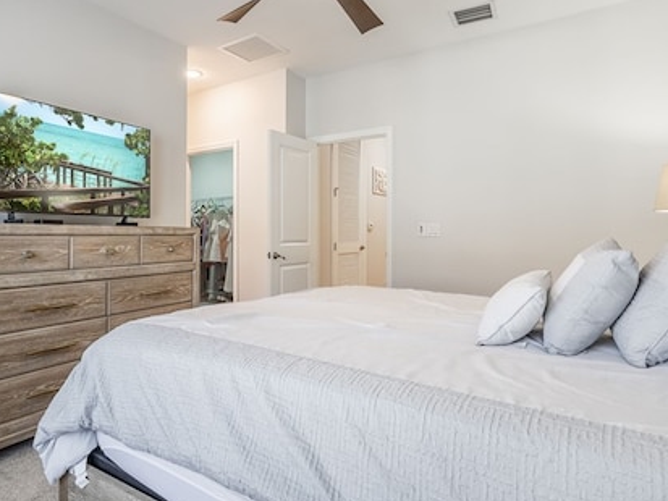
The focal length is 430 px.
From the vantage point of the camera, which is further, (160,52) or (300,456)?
(160,52)

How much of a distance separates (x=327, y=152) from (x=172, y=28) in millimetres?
2168

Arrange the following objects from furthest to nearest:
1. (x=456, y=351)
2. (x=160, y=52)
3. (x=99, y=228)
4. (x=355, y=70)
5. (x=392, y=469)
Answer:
(x=355, y=70), (x=160, y=52), (x=99, y=228), (x=456, y=351), (x=392, y=469)

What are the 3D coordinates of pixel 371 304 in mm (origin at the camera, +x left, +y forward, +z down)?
(-149, 1946, 234)

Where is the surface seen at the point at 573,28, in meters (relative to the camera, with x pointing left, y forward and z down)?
(-1.65, 3.22, -1.57)

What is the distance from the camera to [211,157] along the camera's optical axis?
5224 mm

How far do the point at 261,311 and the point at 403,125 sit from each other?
2677mm

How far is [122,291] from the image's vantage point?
90.8 inches

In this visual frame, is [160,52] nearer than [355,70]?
Yes

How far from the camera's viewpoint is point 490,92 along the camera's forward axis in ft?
11.5

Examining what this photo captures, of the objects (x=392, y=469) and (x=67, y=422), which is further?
(x=67, y=422)

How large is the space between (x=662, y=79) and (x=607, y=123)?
366mm

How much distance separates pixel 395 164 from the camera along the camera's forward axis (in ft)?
12.7

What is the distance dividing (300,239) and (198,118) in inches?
70.3

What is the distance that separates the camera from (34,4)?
2.37 metres

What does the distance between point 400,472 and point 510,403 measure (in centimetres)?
24

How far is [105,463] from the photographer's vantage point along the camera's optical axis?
126 cm

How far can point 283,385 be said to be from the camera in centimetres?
97

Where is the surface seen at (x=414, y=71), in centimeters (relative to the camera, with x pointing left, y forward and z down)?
(-67, 376, -154)

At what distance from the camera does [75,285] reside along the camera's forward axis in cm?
206

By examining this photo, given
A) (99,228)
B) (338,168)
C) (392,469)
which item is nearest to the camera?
(392,469)

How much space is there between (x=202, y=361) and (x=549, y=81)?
3.28 metres

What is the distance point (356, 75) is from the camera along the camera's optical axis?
4029 mm
